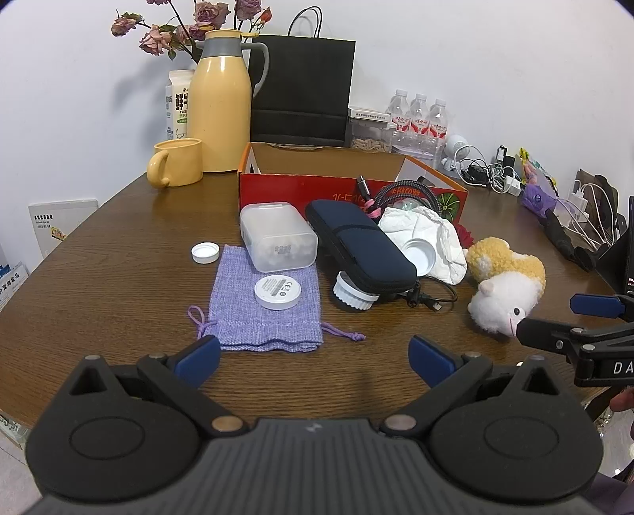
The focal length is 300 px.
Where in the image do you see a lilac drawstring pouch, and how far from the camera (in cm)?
(270,313), 23.7 cm

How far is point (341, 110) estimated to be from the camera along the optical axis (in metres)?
0.652

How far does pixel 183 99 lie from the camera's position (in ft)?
1.787

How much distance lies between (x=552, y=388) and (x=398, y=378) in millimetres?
144

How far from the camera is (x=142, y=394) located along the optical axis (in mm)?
80

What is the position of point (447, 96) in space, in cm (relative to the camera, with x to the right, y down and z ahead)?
(40.3, -51.3, 73.3)

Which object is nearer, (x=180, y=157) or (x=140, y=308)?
(x=140, y=308)

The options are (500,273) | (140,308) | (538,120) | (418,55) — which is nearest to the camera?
(140,308)

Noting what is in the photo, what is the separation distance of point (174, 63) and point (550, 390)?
958mm

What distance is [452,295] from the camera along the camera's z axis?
0.292 meters

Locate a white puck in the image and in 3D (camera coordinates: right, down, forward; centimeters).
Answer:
(277,291), at (-3.2, 2.3, 25.2)

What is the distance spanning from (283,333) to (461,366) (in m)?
0.147

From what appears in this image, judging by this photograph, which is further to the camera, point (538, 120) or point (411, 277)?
point (538, 120)

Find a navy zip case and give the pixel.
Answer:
(361, 246)

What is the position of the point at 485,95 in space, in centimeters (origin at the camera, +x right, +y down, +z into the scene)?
(55.0, -54.8, 72.4)

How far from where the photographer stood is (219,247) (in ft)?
1.074

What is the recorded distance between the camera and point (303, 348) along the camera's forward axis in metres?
0.211

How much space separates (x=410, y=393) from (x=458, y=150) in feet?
2.616

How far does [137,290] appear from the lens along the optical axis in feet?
0.816

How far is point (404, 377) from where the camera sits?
20.1 cm
